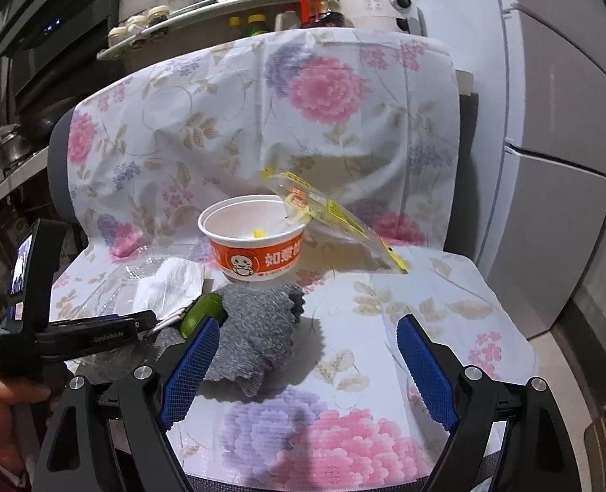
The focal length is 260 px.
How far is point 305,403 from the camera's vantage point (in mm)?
178

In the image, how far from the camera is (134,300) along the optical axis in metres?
0.29

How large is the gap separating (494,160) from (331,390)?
0.48m

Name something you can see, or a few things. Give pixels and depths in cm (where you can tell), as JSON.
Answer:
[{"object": "grey cloth", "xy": [258, 325], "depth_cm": 17.7}, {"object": "flowered cover", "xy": [261, 111], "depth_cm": 33.9}, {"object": "white appliance", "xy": [375, 1]}, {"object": "bowl", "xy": [253, 238]}]

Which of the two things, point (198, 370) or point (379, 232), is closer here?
point (198, 370)

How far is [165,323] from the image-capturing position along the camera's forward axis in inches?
8.37

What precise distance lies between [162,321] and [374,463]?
21.9cm

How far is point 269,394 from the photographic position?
188 mm

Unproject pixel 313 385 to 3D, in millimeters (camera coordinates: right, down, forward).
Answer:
(8, 116, 194)

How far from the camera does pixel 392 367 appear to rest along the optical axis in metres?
0.20

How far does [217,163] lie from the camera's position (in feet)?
1.20

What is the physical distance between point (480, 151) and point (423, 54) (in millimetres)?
245

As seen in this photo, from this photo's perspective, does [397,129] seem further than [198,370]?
Yes

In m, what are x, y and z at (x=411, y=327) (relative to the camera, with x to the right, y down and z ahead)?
(0.045, 0.034, 0.098)

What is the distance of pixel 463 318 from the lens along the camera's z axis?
0.23 metres

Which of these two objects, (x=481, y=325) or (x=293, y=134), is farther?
(x=293, y=134)

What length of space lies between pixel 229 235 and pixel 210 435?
271 mm

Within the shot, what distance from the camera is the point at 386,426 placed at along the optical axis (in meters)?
0.15
